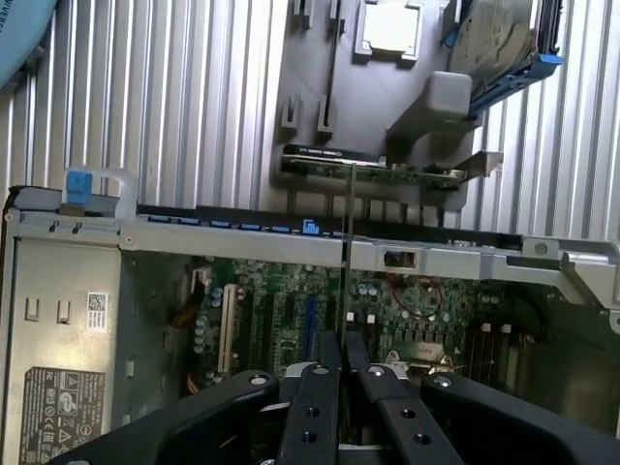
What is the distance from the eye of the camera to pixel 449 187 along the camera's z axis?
38.9cm

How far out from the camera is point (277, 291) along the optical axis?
38.3cm

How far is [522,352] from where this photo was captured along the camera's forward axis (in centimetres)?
37.3

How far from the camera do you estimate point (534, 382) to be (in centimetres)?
35.8

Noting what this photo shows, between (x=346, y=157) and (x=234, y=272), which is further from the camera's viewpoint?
(x=234, y=272)

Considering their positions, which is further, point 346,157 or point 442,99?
point 346,157

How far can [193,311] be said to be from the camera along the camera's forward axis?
35.4cm

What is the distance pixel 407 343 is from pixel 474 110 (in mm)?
231

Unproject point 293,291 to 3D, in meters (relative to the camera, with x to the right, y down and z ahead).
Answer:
(-0.016, 0.054, 0.383)

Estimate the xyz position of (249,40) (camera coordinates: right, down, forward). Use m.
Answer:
(-0.062, -0.205, 0.395)

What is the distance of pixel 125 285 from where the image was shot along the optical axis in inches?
9.62

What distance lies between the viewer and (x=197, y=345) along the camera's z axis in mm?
380

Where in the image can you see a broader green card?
(387, 173)

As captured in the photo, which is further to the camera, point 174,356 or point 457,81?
point 174,356

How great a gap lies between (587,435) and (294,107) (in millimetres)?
353

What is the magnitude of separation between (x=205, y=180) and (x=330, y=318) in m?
0.19

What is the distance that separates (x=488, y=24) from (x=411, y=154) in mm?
130

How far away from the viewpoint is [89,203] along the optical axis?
0.804 ft
